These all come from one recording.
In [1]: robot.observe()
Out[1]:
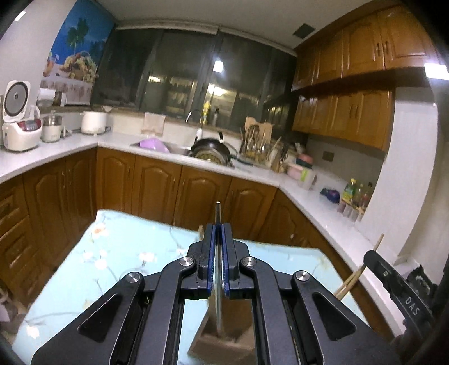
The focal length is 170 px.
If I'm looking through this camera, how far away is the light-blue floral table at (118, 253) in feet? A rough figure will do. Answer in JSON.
{"result_ft": 1}
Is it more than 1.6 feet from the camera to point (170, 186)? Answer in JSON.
{"result": true}
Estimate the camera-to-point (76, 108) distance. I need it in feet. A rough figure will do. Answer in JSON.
{"result_ft": 4}
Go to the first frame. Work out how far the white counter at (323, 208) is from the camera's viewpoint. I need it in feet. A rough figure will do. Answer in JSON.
{"result_ft": 3}
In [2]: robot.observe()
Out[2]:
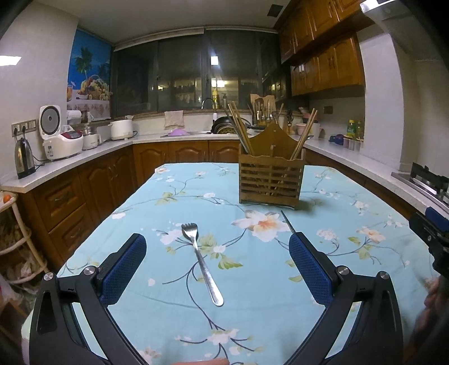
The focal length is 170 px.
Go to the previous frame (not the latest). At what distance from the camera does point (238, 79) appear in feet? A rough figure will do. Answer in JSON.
{"result_ft": 5}
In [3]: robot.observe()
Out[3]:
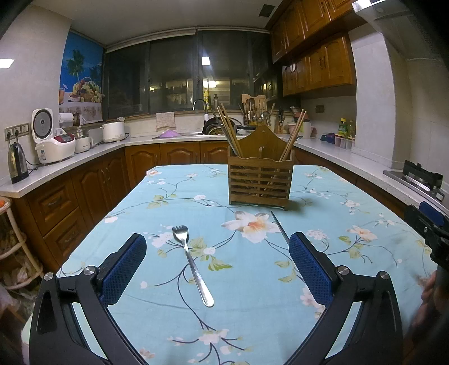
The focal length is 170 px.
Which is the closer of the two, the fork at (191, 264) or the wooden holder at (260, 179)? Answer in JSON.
{"result": "fork"}
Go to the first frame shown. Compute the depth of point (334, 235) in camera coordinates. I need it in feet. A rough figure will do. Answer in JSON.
{"result_ft": 2}
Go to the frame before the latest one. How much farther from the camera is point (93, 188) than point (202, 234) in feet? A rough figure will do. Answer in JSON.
{"result_ft": 2}
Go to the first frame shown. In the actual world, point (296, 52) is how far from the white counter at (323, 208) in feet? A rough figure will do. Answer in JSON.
{"result_ft": 6}
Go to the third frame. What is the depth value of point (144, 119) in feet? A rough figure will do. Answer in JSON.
{"result_ft": 6}
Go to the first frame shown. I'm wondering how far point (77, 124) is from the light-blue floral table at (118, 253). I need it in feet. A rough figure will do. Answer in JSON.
{"result_ft": 5}
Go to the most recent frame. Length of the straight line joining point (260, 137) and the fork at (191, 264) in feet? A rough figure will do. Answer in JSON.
{"result_ft": 1}
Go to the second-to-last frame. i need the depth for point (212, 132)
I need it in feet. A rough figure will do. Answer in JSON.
{"result_ft": 5}
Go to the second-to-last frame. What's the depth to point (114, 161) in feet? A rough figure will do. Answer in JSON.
{"result_ft": 4}
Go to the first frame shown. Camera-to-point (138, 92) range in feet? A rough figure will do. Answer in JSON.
{"result_ft": 5}
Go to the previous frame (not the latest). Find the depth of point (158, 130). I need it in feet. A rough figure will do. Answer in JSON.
{"result_ft": 6}
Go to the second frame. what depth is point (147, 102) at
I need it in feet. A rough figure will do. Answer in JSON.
{"result_ft": 6}
